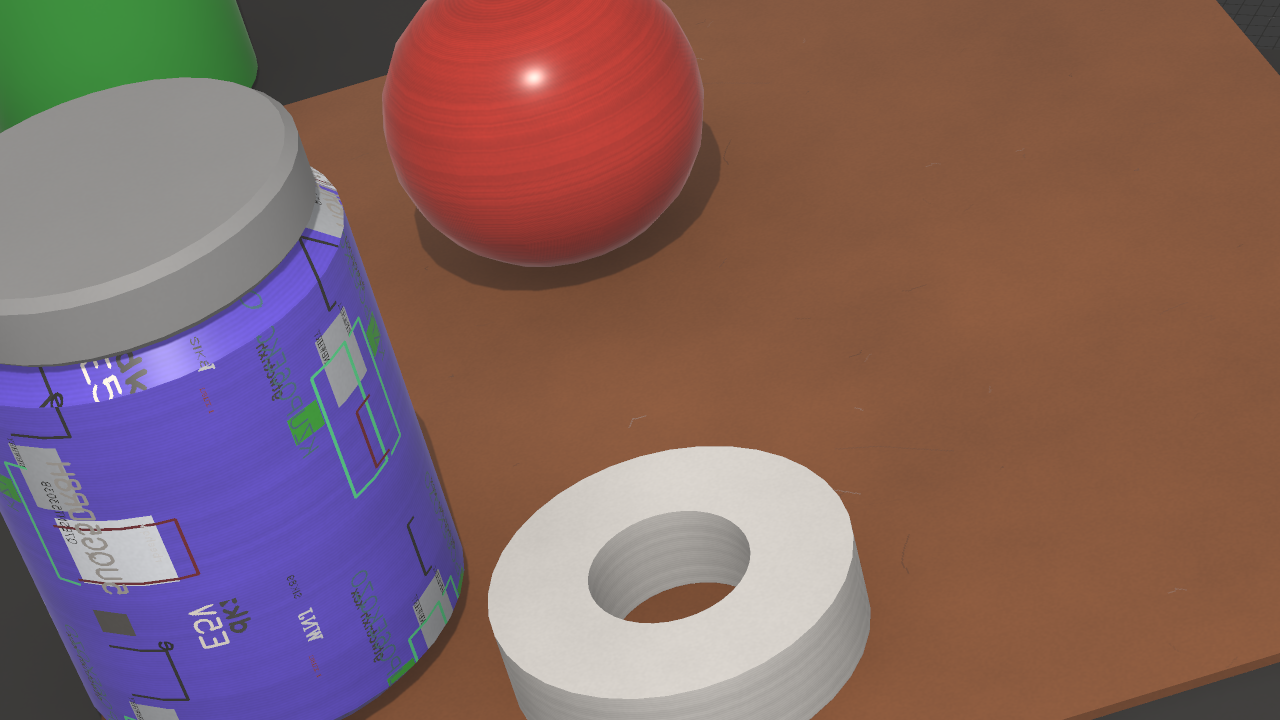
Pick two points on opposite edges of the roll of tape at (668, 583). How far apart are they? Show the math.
True size ≈ 7.3 cm
Opposite edges: (491, 583), (864, 583)
Size in the image = 864 - 491 = 373 px
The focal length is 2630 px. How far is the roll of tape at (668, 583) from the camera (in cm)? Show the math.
Distance from the camera = focal length * true size / size in the image = 2630 * 7.3 / 373 = 51.5 cm
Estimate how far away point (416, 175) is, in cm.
60.4
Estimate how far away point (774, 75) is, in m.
0.681
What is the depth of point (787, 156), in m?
0.648
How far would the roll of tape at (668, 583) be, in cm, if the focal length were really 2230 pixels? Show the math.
Distance from the camera = focal length * true size / size in the image = 2230 * 7.3 / 373 = 43.6 cm
